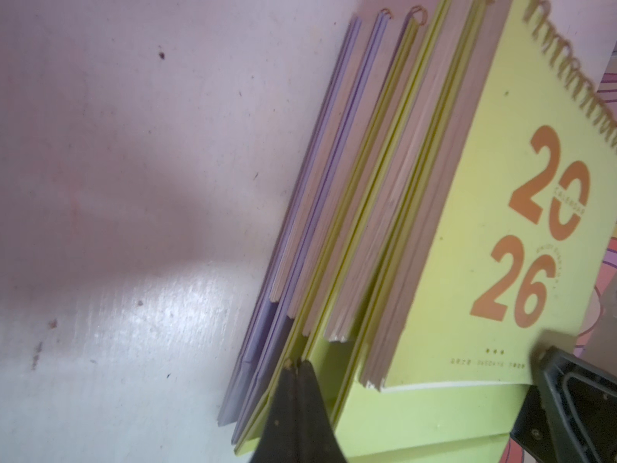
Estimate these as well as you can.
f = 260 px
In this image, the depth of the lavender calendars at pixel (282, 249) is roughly 5.1 inches.
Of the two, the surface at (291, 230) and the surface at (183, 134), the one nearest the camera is the surface at (183, 134).
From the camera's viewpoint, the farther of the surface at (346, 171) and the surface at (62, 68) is the surface at (346, 171).
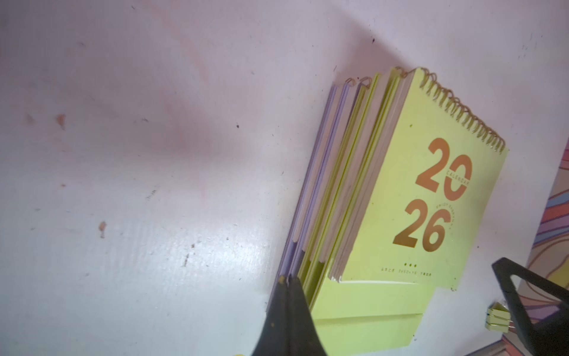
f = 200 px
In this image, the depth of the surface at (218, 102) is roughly 5.6 inches.
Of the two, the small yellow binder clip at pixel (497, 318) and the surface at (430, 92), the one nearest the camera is the surface at (430, 92).
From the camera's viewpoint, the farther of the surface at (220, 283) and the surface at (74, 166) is the surface at (220, 283).
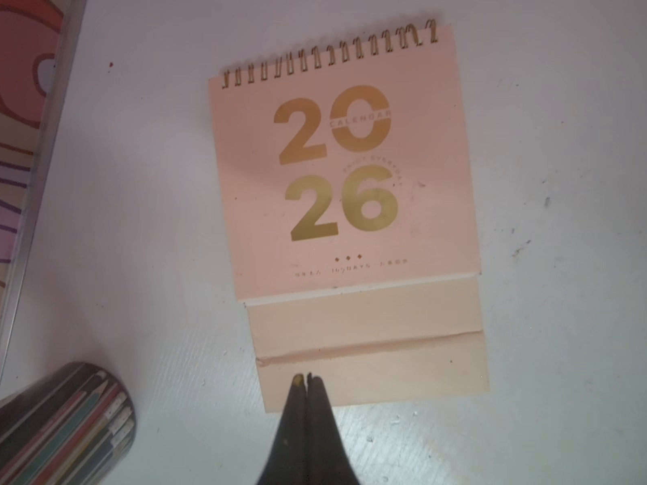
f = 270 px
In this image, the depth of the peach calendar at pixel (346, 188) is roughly 6.4 inches.
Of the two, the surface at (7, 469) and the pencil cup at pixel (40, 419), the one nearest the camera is the surface at (7, 469).
